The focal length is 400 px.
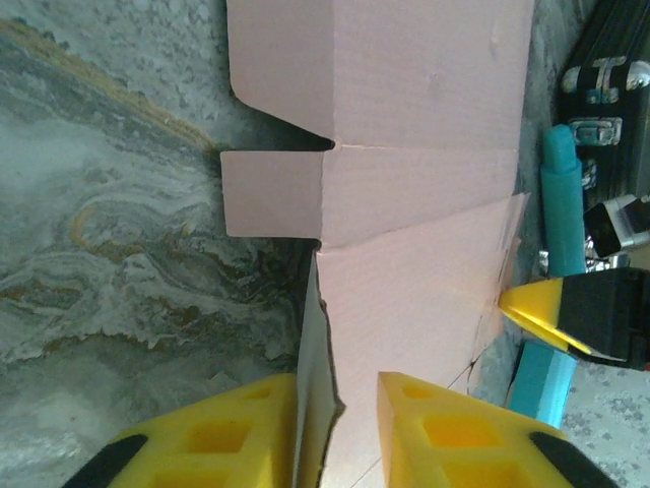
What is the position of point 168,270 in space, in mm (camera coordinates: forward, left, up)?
(108, 44, -7)

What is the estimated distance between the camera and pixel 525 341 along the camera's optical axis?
0.424m

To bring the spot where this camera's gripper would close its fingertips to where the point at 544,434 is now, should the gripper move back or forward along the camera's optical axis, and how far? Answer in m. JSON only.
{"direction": "back", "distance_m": 0.031}

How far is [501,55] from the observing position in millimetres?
220

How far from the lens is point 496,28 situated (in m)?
0.208

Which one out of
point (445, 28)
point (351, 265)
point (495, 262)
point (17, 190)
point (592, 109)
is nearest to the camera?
point (17, 190)

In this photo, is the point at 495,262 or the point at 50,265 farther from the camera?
the point at 495,262

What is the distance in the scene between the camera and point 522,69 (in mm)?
261

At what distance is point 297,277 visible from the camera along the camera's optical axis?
0.480ft

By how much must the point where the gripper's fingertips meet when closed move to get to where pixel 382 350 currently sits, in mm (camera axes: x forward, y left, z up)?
(84, -22, -12)

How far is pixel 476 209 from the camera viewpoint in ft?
0.762

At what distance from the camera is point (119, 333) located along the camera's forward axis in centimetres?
10.1

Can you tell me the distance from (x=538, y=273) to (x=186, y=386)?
1.342ft

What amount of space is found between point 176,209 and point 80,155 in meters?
0.026

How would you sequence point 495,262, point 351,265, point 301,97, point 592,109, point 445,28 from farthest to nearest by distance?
point 592,109 → point 495,262 → point 445,28 → point 351,265 → point 301,97

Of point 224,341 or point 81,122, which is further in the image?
point 224,341

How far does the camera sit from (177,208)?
0.107 meters

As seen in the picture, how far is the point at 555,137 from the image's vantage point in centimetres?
32.7

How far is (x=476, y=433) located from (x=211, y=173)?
0.091m

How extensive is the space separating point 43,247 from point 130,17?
2.16 inches

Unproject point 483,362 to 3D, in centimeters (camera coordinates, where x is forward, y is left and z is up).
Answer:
(33.3, -12.9, -9.9)

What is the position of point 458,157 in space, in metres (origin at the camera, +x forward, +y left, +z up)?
(0.194, -0.063, 0.043)

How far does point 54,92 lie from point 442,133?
0.141 metres

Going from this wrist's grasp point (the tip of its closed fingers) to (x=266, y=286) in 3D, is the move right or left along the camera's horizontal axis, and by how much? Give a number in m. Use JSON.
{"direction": "left", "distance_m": 0.023}

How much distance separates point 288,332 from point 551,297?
0.742 ft

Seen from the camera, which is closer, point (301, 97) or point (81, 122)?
point (81, 122)

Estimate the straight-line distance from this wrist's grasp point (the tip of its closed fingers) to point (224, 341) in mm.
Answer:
49
